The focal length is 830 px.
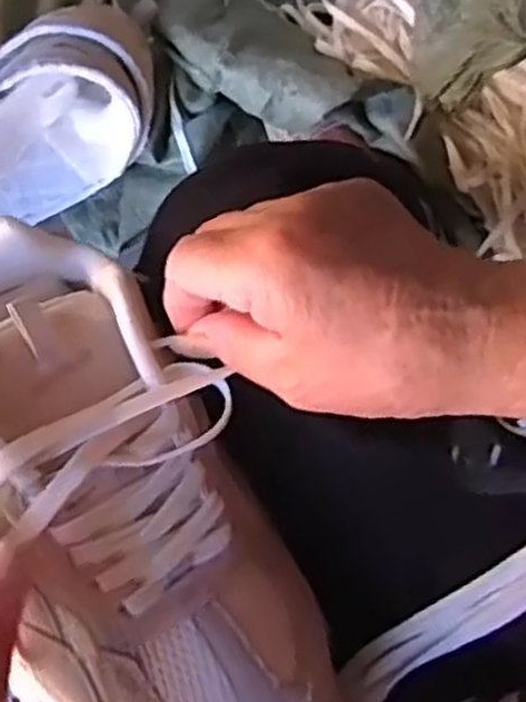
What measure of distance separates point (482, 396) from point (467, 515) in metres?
0.09

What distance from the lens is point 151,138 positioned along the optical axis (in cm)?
75.4

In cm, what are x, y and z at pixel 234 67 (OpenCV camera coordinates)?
(-2.4, -24.0, 68.0)

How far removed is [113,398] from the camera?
0.31 m

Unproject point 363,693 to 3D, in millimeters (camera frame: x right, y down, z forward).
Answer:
(42, 144, 379)

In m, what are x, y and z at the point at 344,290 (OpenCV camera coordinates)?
(0.025, -0.019, 0.258)

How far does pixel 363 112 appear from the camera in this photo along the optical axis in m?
0.70

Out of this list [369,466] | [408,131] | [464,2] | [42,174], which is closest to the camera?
[369,466]

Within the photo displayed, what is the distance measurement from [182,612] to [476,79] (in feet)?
1.22

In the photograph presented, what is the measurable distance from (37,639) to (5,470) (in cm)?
8.0

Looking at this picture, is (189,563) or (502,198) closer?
(189,563)

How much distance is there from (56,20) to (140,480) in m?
0.49

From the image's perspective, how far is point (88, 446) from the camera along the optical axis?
0.30 metres

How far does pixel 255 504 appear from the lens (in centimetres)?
36.1

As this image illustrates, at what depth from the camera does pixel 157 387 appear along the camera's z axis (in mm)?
317

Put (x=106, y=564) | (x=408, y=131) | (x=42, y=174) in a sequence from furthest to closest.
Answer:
(x=42, y=174) > (x=408, y=131) > (x=106, y=564)

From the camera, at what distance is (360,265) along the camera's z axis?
26.0cm

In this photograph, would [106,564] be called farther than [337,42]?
No

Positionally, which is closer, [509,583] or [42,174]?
[509,583]

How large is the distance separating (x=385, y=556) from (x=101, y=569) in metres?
0.12

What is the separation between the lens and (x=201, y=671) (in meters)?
0.32

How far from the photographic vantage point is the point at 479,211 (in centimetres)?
70.9
